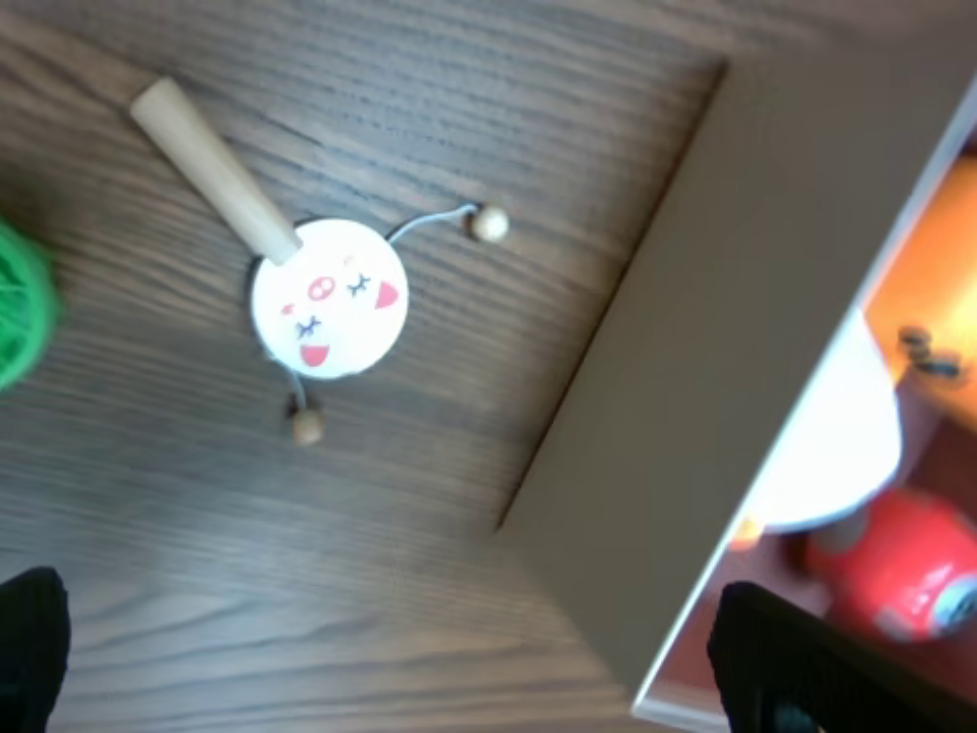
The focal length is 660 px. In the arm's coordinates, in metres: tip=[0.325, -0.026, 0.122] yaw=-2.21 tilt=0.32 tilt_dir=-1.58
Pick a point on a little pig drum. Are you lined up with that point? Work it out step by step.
Little pig drum: pixel (330, 300)
Going straight down, the gripper lands at: (285, 368)
Error right in the image ≈ 0.014 m
Error up in the image ≈ 0.024 m
Image right, in the arm's axes = (cos(yaw), sin(yaw)) = (cos(-2.21), sin(-2.21)) = (-0.597, -0.803)
Image up, in the arm's axes = (-sin(yaw), cos(yaw)) = (0.803, -0.597)
Move = error right × image right + error up × image up = 0.014 × (-0.597, -0.803) + 0.024 × (0.803, -0.597) = (0.011, -0.026) m
New position = tip + move = (0.325, -0.026) + (0.011, -0.026) = (0.336, -0.052) m
Distance to move = √(0.011² + (-0.026)²) = 0.028 m
Lined up (within 0.02 m)? 0.028 ≥ 0.02, so no
